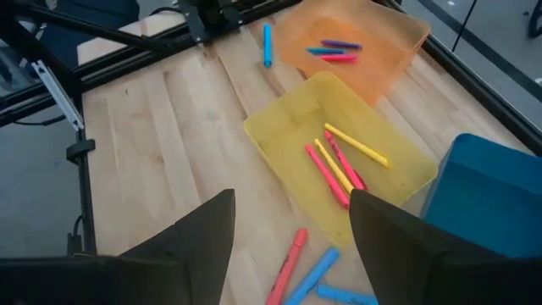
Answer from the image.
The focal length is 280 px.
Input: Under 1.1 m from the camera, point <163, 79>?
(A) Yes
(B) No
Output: (A) Yes
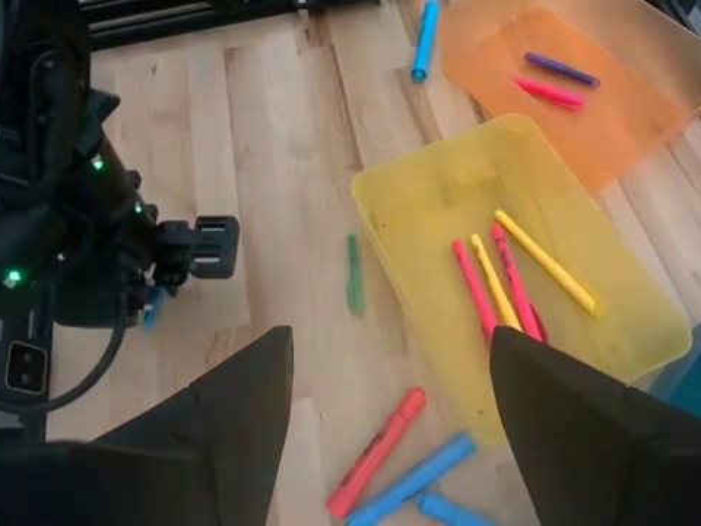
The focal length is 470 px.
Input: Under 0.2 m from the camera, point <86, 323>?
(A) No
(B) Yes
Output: (A) No
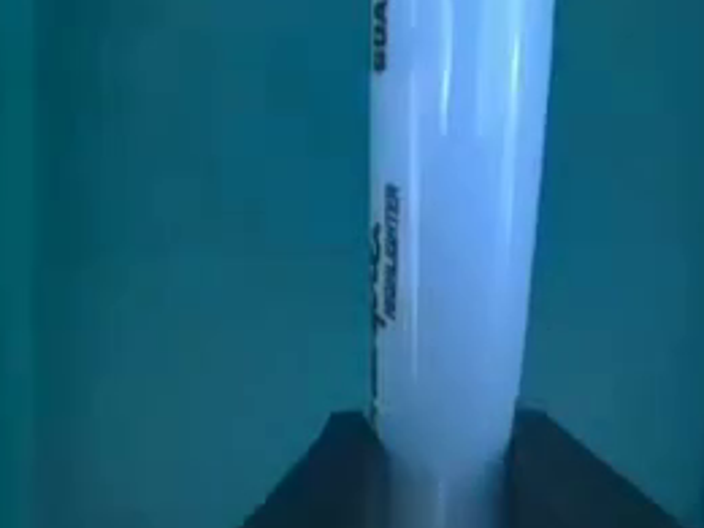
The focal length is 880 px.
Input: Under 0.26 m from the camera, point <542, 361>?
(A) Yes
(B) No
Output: (A) Yes
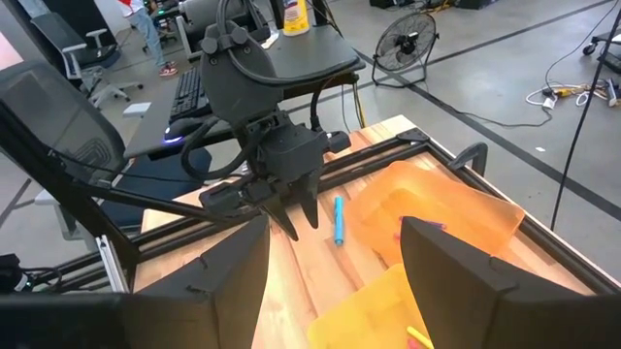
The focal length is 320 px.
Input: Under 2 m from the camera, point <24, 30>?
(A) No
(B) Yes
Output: (A) No
